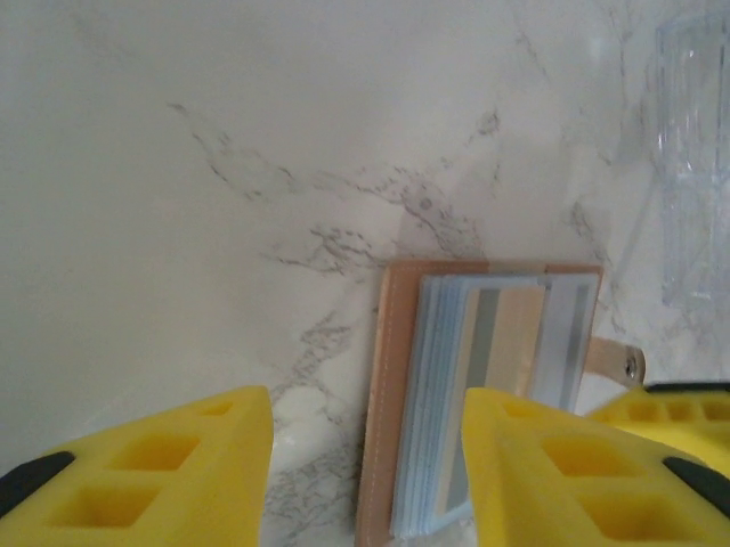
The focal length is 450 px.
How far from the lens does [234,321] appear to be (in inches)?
4.61

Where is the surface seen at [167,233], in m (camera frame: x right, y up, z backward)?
(-0.045, 0.009, -0.103)

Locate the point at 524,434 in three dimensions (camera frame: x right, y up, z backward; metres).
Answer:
(0.025, -0.026, -0.070)

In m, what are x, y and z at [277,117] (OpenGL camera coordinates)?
(-0.022, 0.040, -0.115)

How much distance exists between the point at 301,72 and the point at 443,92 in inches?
2.20

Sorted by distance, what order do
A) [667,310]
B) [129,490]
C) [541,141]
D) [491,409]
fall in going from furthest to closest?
[667,310], [541,141], [491,409], [129,490]

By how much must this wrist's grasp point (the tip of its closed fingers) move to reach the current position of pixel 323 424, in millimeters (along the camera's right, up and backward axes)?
(-14, -19, -47)

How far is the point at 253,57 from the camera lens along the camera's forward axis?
0.108 meters

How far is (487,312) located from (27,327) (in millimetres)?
133

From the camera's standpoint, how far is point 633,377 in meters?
0.255

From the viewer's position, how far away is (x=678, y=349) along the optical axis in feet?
1.265

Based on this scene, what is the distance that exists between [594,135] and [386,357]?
0.546 ft

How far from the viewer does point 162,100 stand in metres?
0.097

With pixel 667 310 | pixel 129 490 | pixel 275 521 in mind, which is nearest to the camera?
pixel 129 490

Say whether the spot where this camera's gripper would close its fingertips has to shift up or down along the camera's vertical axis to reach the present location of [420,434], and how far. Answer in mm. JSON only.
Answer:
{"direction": "down", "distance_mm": 27}

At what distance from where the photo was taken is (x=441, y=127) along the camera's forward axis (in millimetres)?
154

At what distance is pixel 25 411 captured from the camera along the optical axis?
9.1 centimetres

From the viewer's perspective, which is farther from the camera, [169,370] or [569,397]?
[569,397]

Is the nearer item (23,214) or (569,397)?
(23,214)

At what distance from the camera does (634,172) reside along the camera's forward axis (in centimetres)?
26.4

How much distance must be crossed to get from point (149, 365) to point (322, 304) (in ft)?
0.162

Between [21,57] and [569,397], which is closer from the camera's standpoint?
[21,57]

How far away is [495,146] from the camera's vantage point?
6.87 inches

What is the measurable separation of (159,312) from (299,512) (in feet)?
0.270

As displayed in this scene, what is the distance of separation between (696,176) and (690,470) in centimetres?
36.0

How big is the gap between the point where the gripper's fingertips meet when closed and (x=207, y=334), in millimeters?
46

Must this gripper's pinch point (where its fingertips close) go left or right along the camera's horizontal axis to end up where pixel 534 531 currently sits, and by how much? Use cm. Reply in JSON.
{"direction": "right", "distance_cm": 2.1}
